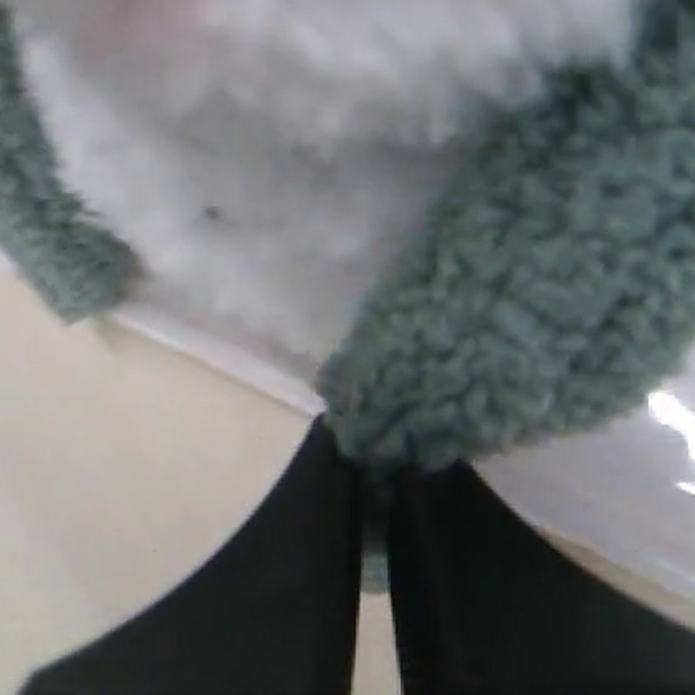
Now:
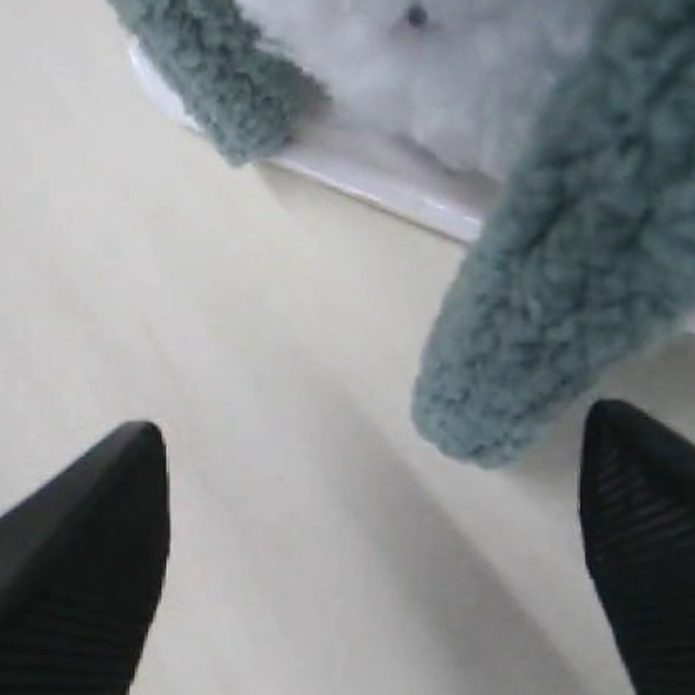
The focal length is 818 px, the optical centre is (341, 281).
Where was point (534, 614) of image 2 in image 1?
out of view
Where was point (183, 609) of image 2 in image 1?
out of view
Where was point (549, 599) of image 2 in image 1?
out of view
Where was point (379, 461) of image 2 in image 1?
hidden
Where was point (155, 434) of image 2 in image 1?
on the gripper
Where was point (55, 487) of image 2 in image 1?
on the gripper
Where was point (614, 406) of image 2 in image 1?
on the gripper
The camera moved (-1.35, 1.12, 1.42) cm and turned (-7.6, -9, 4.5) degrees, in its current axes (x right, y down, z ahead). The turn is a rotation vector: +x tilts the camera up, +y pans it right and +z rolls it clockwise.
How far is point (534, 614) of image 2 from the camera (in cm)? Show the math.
Match in image 1: out of view, so can't triangulate
Depth ≈ 17.5 cm
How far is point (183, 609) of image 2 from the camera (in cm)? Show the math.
Match in image 1: out of view, so can't triangulate
Depth ≈ 21.3 cm
